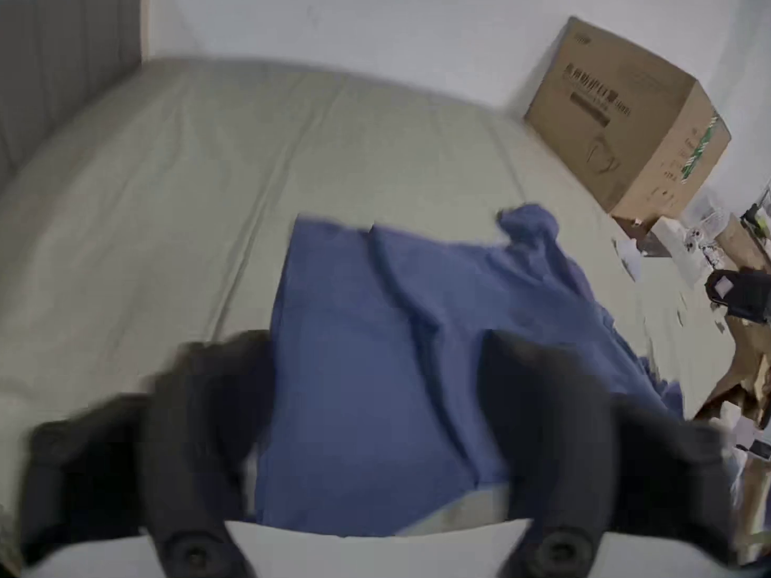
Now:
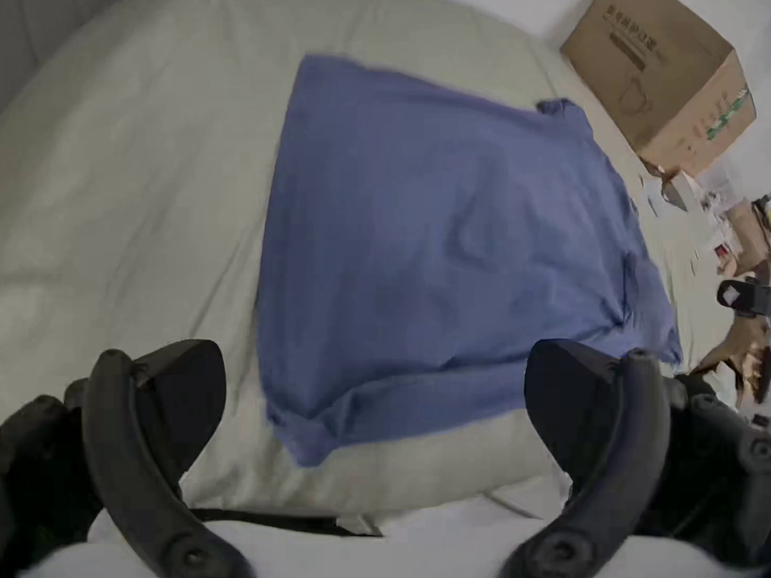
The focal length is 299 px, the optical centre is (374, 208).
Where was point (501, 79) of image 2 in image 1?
[452, 174]
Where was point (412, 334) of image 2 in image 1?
[330, 469]
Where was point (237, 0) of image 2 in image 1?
[192, 119]
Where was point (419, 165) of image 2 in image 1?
[347, 300]
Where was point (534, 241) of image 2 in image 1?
[474, 360]
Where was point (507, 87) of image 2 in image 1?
[458, 182]
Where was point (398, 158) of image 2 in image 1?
[326, 294]
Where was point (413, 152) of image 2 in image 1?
[343, 285]
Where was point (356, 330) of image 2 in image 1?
[277, 464]
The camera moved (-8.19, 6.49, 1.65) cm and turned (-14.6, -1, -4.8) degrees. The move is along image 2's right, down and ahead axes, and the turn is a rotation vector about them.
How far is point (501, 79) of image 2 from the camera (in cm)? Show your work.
Match in image 1: (452, 174)
Lens distortion: too large to triangulate
Estimated depth ≈ 56.2 cm
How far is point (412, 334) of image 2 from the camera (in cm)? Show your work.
Match in image 1: (330, 469)
Lens distortion: too large to triangulate
Estimated depth ≈ 22.9 cm
